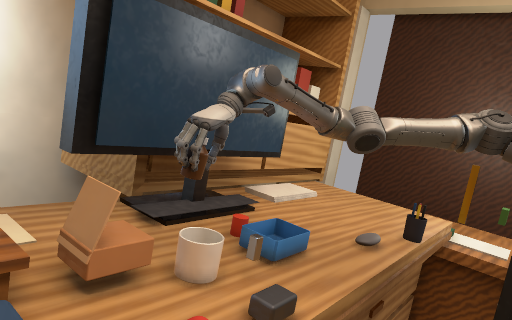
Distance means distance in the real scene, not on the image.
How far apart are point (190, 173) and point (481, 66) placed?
2640 millimetres

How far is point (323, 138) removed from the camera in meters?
2.510

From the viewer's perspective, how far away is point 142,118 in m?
1.051

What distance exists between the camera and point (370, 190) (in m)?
3.110

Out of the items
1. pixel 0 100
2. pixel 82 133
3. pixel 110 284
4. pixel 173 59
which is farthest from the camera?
pixel 0 100

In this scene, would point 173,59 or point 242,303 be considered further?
point 173,59

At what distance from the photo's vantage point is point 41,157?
5.919 ft

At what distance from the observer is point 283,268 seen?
37.83 inches

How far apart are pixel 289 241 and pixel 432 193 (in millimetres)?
2212

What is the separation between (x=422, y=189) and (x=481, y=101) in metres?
0.764

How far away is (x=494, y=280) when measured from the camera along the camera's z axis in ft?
5.754

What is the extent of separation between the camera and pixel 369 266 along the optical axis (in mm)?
1087

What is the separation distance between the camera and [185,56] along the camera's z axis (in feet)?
3.671

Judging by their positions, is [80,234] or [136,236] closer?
[80,234]

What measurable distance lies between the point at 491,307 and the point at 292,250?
1353mm

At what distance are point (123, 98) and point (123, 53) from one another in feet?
0.389

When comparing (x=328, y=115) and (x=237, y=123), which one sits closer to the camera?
(x=328, y=115)

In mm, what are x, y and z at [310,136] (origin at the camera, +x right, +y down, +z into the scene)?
(355, -153, 2367)

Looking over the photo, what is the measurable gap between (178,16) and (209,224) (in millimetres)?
653

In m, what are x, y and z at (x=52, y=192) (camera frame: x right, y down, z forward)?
(-1.057, 0.169, 1.884)

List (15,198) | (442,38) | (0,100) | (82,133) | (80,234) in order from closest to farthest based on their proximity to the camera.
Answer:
1. (80,234)
2. (82,133)
3. (0,100)
4. (15,198)
5. (442,38)

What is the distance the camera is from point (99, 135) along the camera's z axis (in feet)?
3.156

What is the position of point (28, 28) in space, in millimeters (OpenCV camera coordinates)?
(-1027, -594, 1639)
